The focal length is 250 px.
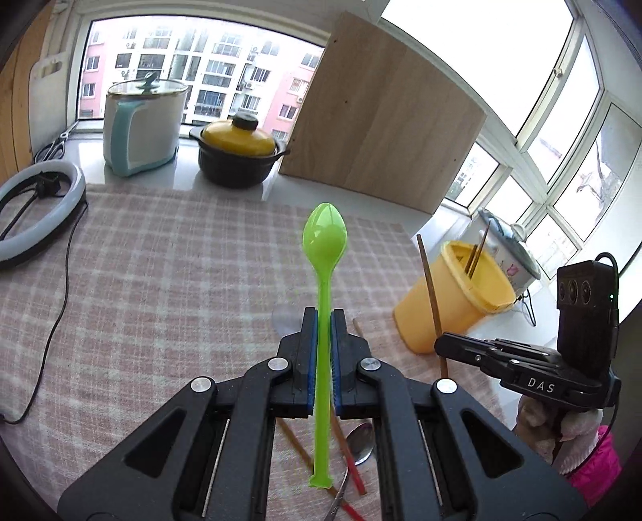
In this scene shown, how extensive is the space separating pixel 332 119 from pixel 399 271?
347 mm

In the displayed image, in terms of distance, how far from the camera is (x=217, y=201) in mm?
382

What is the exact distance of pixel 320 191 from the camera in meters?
0.550

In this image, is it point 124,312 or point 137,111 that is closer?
point 124,312

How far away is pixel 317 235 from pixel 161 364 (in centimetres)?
19.8

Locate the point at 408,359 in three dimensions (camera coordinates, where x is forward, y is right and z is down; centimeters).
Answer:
(31.1, 12.2, 14.9)

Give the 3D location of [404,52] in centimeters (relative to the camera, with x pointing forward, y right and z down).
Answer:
(39.2, 18.4, -44.9)

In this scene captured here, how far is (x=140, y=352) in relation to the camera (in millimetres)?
181

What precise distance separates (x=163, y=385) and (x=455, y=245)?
37.7cm

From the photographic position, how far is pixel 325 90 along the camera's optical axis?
428 mm

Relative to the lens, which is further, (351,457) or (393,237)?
(393,237)

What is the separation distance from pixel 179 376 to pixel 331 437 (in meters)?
0.163

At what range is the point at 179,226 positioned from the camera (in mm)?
311

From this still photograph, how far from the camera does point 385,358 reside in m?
0.300

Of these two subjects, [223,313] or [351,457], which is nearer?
[351,457]

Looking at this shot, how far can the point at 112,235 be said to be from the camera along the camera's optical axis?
0.245 m

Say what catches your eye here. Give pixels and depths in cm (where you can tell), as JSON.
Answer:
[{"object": "green plastic spoon", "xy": [324, 241], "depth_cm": 13.5}, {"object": "yellow lid", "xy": [235, 140], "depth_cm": 36.8}, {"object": "wooden board", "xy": [381, 136], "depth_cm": 54.1}, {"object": "tub", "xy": [454, 305], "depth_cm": 25.6}, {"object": "ring light", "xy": [36, 213]}]

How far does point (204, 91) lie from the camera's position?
43.7 cm
